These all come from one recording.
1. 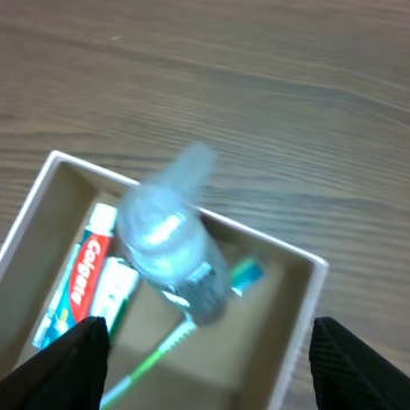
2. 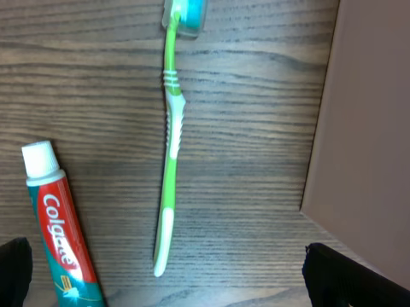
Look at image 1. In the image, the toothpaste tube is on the left.
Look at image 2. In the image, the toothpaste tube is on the left.
